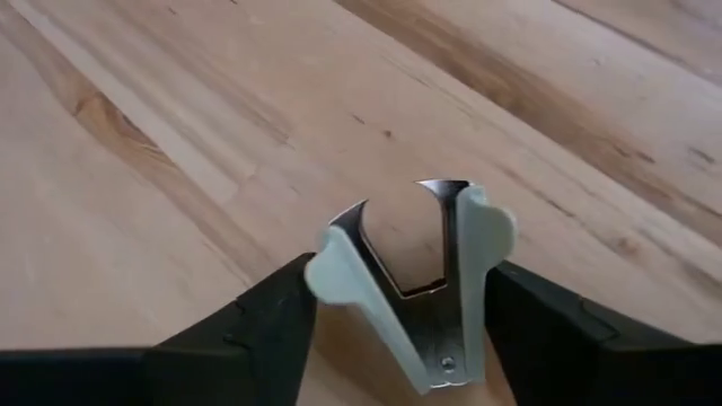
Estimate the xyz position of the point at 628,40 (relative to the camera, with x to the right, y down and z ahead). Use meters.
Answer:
(0.087, -0.054, 0.122)

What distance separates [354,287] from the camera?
0.08 meters

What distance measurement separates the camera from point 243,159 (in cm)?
13.1

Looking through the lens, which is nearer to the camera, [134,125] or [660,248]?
[660,248]

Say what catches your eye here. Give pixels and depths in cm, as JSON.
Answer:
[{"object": "staple remover", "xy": [436, 327], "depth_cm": 9.1}]

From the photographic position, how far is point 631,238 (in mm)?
107

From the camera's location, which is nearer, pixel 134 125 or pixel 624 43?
pixel 624 43

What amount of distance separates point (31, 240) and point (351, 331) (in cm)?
12.6

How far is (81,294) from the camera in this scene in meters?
0.13

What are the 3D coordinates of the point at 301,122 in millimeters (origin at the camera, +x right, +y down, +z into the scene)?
(-24, -29, 132)

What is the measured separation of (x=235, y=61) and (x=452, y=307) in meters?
0.12

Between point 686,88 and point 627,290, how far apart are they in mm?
68

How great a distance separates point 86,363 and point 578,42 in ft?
0.49

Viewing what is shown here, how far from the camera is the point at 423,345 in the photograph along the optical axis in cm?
9.1

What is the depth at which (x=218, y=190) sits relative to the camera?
130 millimetres

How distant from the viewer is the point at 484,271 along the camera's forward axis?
8.7 cm

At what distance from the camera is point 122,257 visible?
0.13m

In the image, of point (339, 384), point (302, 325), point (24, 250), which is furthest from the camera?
point (24, 250)
